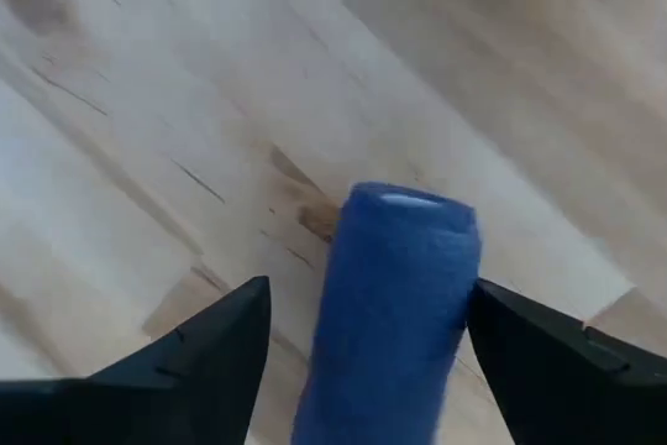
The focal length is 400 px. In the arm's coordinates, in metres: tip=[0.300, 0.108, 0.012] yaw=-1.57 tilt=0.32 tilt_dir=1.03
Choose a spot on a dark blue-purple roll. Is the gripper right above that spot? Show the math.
Dark blue-purple roll: pixel (404, 261)
Spot straight below the gripper: (372, 294)
Gap right in the image ≈ 0.010 m
Gap up in the image ≈ 0.014 m
Image right, in the arm's axes = (cos(yaw), sin(yaw)) = (cos(-1.57), sin(-1.57)) = (0.001, -1.000)
Image up, in the arm's axes = (-sin(yaw), cos(yaw)) = (1.000, 0.001)
Move = gap right × image right + gap up × image up = 0.010 × (0.001, -1.000) + 0.014 × (1.000, 0.001) = (0.014, -0.010) m
New position = tip + move = (0.300, 0.108) + (0.014, -0.010) = (0.314, 0.098) m
Distance to move = √(0.014² + (-0.010)²) = 0.017 m
Lined up (within 0.02 m)? 0.017 < 0.02, so yes
